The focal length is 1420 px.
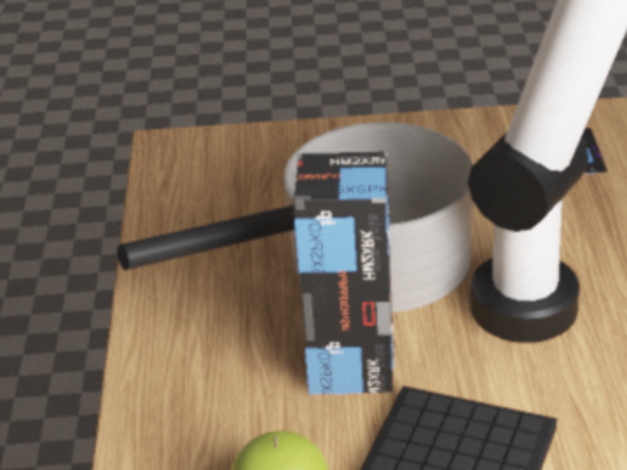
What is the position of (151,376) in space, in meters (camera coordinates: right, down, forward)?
(-0.136, 0.118, 1.206)

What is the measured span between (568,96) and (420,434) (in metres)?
0.285

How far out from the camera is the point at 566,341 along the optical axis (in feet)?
3.957

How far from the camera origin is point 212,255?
1338 millimetres

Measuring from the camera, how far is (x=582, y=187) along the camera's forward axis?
139.1 cm

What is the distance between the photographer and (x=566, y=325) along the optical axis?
3.959 feet

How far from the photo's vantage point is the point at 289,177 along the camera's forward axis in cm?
128.0

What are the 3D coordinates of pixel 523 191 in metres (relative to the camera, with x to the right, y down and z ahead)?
(0.167, -0.035, 1.118)

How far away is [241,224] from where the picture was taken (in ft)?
3.922

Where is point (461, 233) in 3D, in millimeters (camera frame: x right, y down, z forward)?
(131, -1, 1248)

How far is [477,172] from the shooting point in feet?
3.723

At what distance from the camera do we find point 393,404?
1.138 m

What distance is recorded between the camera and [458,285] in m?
1.278
